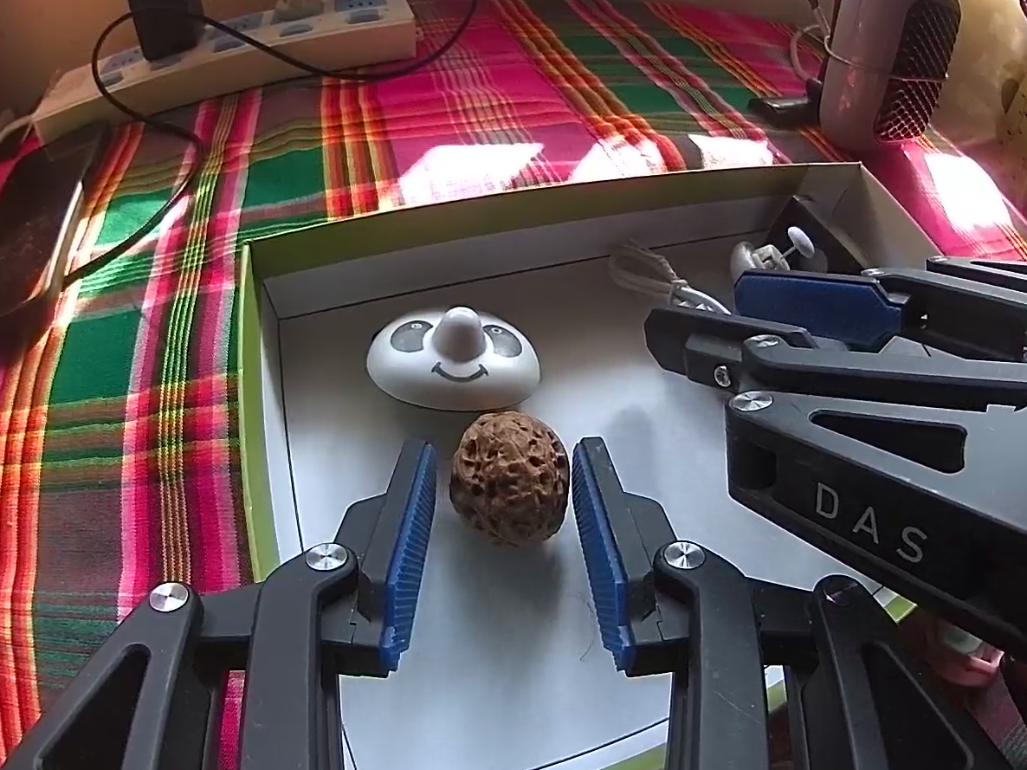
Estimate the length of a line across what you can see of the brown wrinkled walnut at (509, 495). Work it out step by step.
True size ≈ 3.0 cm
Endpoints: (509, 411), (509, 544)
Size in the image = 544 − 411 = 133 px
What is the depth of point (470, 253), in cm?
16.5
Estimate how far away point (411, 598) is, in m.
0.083
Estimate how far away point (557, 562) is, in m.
0.122
